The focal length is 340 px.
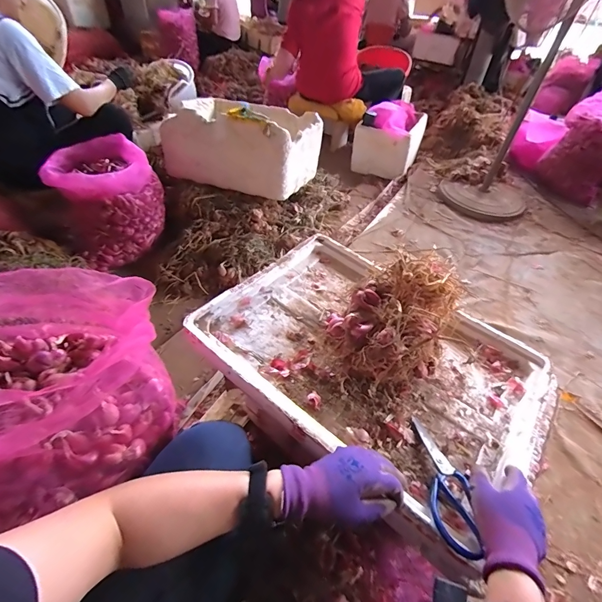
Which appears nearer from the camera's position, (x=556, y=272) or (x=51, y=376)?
(x=51, y=376)

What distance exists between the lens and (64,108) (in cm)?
119.5

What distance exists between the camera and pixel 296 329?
0.647 m

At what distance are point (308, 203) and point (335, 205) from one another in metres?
0.169

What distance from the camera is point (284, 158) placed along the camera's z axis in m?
1.240

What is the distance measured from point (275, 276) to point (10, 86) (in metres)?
1.127

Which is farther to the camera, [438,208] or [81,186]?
[438,208]

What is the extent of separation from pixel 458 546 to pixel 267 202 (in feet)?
4.188

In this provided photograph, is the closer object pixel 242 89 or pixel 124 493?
pixel 124 493

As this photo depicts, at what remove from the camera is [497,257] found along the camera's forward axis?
1445 mm

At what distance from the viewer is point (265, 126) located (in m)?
1.216

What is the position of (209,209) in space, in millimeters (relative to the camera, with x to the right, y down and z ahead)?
(-357, -361, 1319)

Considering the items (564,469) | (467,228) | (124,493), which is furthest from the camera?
(467,228)

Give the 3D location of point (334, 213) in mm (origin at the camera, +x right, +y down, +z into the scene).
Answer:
(154, -406, 1558)

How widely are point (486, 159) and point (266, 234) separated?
132.7 cm

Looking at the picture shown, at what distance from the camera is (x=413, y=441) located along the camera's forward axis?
20.60 inches

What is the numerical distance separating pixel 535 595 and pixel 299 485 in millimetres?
241

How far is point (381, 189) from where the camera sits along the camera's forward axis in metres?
1.819

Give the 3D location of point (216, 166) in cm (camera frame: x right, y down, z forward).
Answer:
(-35.1, -56.2, 140.3)

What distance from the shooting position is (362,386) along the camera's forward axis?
577 millimetres

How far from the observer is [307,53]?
1861 millimetres

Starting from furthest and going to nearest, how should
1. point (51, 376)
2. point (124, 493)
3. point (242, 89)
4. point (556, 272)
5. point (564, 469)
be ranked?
point (242, 89), point (556, 272), point (564, 469), point (51, 376), point (124, 493)

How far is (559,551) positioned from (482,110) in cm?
233.8
